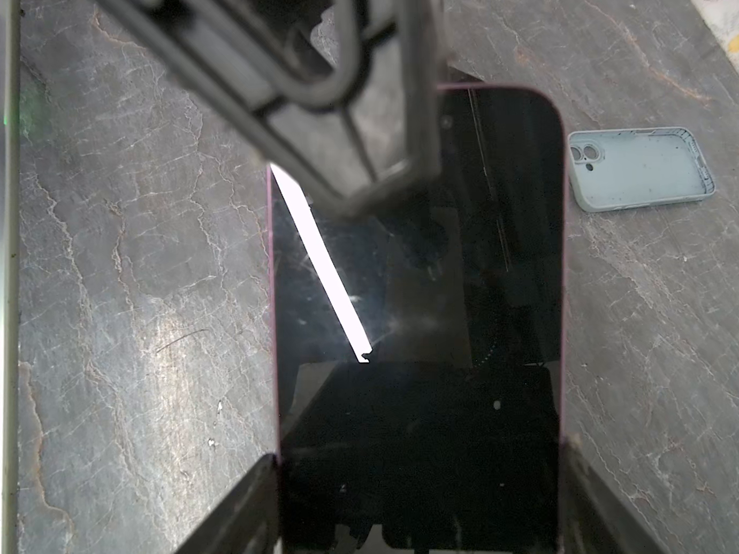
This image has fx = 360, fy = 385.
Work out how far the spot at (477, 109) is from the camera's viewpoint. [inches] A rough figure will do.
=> Its depth is about 3 inches.
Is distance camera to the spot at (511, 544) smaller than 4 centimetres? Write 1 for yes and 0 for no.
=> 0
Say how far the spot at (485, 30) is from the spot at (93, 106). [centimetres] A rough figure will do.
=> Around 36 centimetres, point to point.
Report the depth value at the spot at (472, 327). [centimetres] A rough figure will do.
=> It's 9 centimetres away.
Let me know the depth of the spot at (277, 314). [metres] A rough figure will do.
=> 0.09 metres, roughly.
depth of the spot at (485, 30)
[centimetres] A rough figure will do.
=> It's 36 centimetres away.
